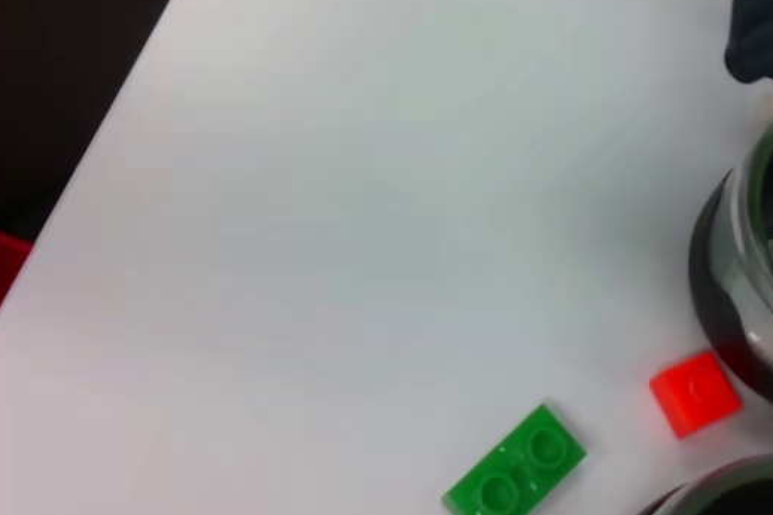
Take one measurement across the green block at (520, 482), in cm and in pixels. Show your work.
Physical size ≈ 1.6 cm
Edge pixels: (491, 451), (539, 502)
Size in the image = sqrt((539 - 491)^2 + (502 - 451)^2) = 70 px
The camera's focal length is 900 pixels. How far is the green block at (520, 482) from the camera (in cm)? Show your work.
Distance from the camera = focal length * physical size / size in the image = 900 * 1.6 / 70 = 20.6 cm
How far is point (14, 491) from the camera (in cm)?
20.3
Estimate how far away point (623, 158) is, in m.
0.264
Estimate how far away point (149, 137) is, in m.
0.250
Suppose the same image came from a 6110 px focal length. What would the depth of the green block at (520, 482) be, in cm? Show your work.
Distance from the camera = focal length * physical size / size in the image = 6110 * 1.6 / 70 = 139.7 cm
